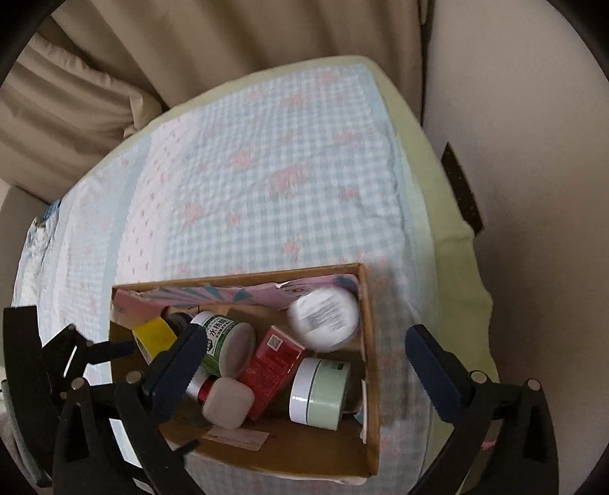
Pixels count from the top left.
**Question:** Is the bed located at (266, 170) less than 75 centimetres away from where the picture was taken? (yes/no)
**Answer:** Yes

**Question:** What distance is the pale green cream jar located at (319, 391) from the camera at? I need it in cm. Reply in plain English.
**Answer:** Estimated at 16.9 centimetres.

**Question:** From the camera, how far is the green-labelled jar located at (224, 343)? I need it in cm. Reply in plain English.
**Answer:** 20.6 centimetres from the camera.

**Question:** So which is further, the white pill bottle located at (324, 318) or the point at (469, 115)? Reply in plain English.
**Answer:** The point at (469, 115), it's more distant.

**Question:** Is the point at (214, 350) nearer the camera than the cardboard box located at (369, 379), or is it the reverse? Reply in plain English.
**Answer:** The cardboard box located at (369, 379) is in front.

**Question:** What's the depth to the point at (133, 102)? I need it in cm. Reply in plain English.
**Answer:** Somewhere near 45.9 centimetres.

